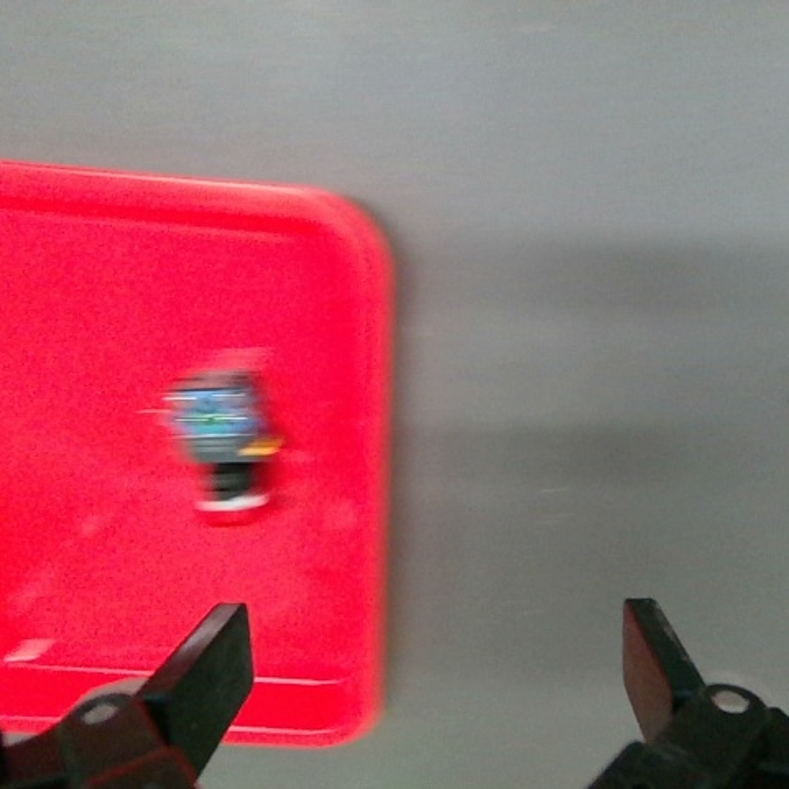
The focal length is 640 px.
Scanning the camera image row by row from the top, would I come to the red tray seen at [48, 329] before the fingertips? Yes.
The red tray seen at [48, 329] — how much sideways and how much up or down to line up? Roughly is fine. To line the gripper up with the red tray seen at [48, 329], it should move 8 inches left and 3 inches up.
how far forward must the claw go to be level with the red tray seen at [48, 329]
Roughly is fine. In the pointing direction, the distance still to close between the jaws and the red tray seen at [48, 329] is 6 inches.
